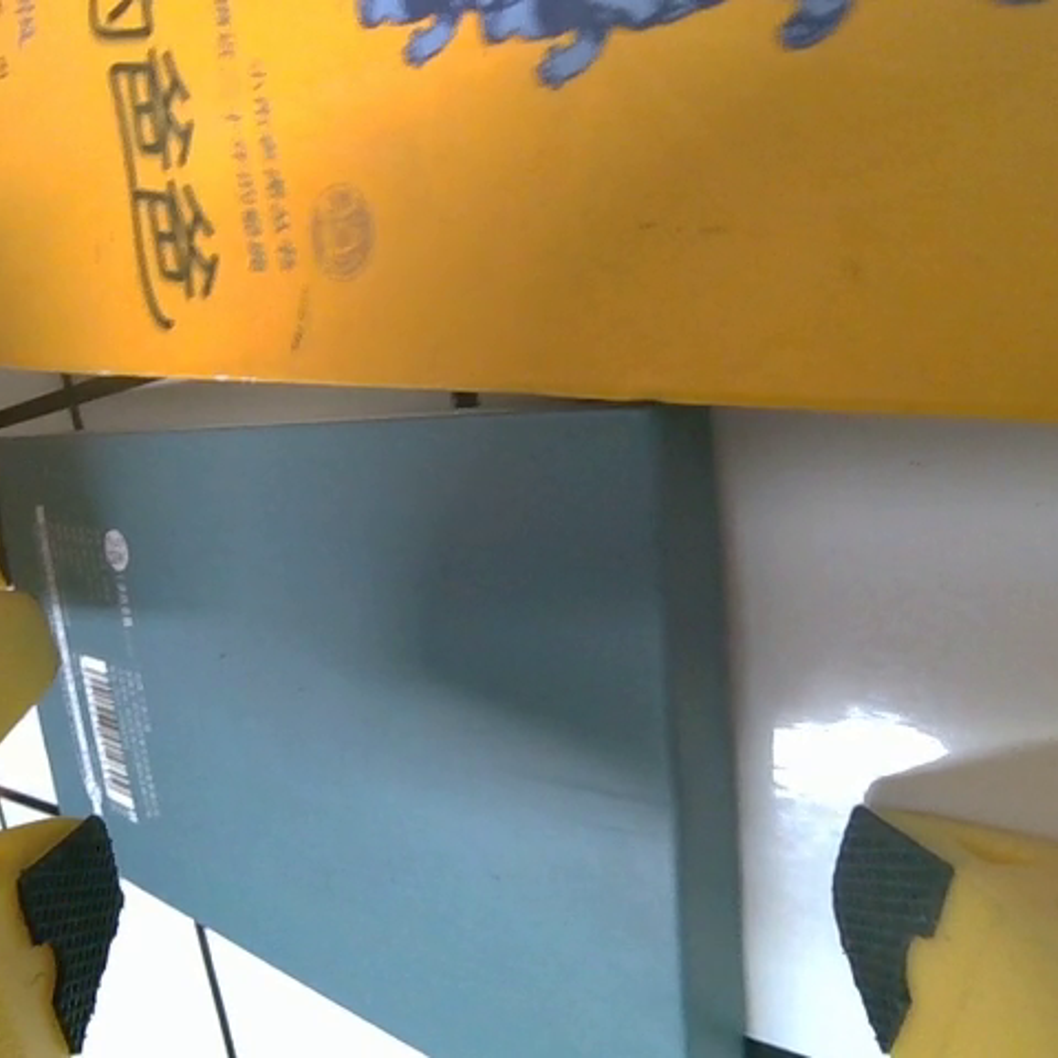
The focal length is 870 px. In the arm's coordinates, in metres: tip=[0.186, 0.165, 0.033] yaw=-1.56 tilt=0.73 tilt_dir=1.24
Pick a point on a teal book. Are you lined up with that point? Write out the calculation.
Teal book: at (417, 706)
Going straight down, the gripper lands at: (535, 817)
Error right in the picture ≈ -0.017 m
Error up in the picture ≈ 0.009 m
Picture right, in the arm's axes = (cos(yaw), sin(yaw)) = (cos(-1.56), sin(-1.56)) = (0.011, -1.000)
Picture up, in the arm's axes = (-sin(yaw), cos(yaw)) = (1.000, 0.011)
Move = error right * picture right + error up * picture up = -0.017 * (0.011, -1.000) + 0.009 * (1.000, 0.011) = (0.009, 0.017) m
New position = tip + move = (0.186, 0.165) + (0.009, 0.017) = (0.195, 0.182) m
Distance to move = sqrt(0.009^2 + 0.017^2) = 0.019 m
Lined up (within 0.02 m)? 0.019 < 0.02, so yes
